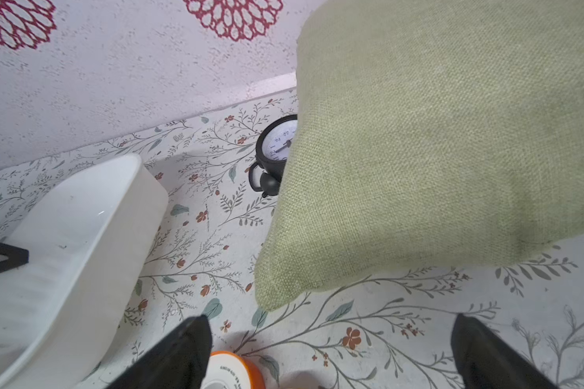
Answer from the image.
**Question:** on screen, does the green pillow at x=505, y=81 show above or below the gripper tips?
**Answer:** In the image, the green pillow at x=505, y=81 is above the gripper tips.

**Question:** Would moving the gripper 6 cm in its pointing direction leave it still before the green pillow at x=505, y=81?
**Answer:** yes

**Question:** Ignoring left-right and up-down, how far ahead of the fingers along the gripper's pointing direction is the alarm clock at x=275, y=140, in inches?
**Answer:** The alarm clock at x=275, y=140 is 10.9 in ahead.

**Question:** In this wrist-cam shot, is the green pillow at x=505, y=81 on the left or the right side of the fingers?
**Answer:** I'd say right.

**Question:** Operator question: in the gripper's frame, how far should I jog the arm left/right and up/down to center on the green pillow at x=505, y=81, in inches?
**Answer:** It's 4.2 in right and 2.7 in up in the gripper's frame.

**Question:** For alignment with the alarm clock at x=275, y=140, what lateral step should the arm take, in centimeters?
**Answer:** From here, 7.7 cm left.

